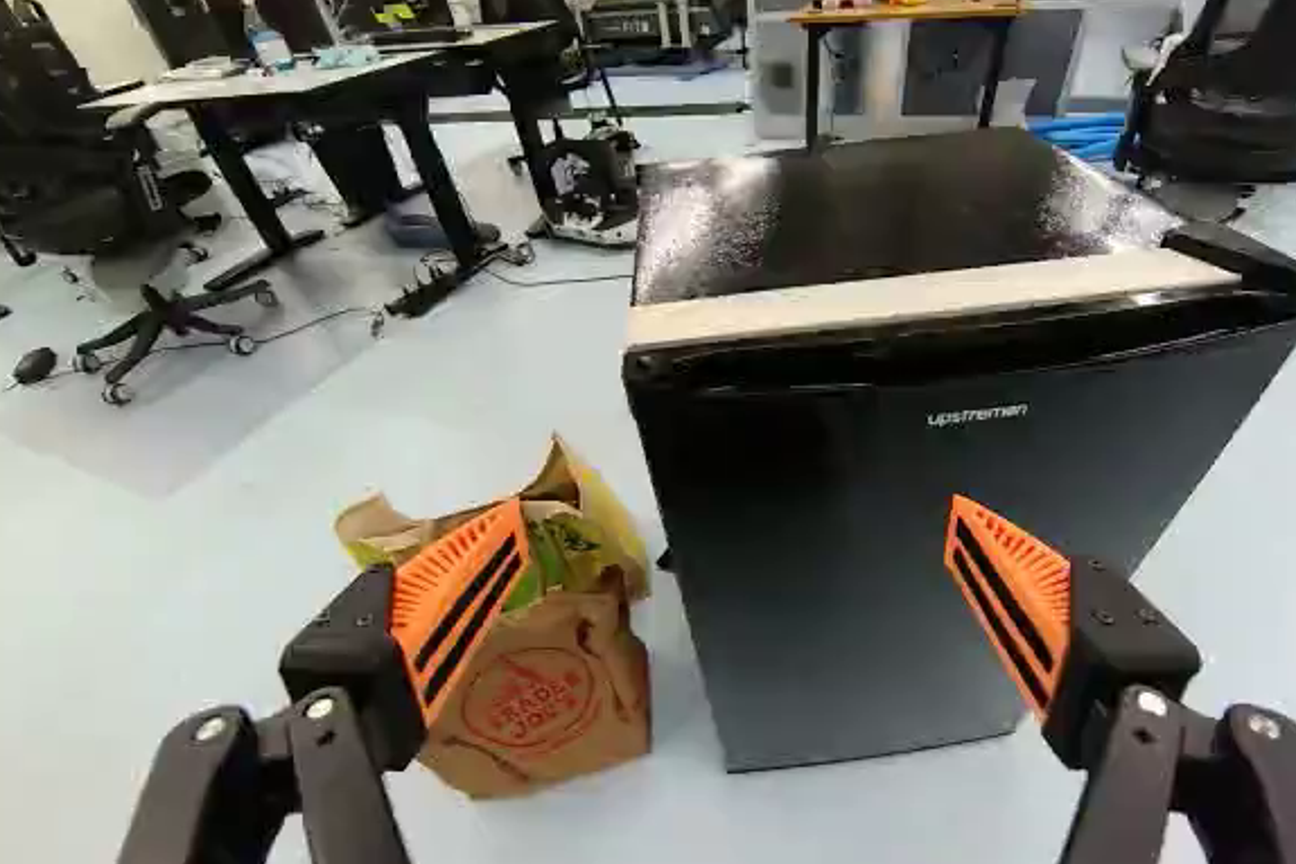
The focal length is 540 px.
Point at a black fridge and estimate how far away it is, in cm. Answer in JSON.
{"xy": [881, 330], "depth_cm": 34.1}
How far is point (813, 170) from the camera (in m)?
0.563
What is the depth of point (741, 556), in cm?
44.7
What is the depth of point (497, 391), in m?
1.591
